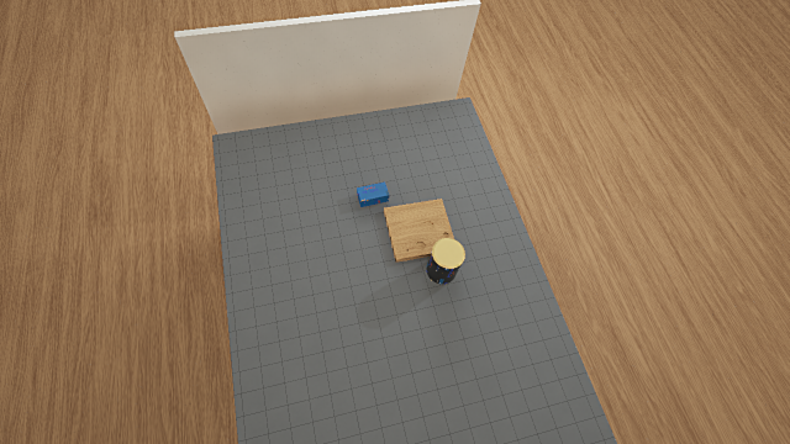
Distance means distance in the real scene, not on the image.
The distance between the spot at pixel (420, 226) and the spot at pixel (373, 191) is 15 centimeters.
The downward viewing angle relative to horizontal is 62 degrees.
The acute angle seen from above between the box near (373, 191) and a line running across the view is 16 degrees.
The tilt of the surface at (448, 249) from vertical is 90 degrees.
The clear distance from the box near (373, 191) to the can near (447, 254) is 19 centimeters.
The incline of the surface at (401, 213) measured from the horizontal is 0 degrees.
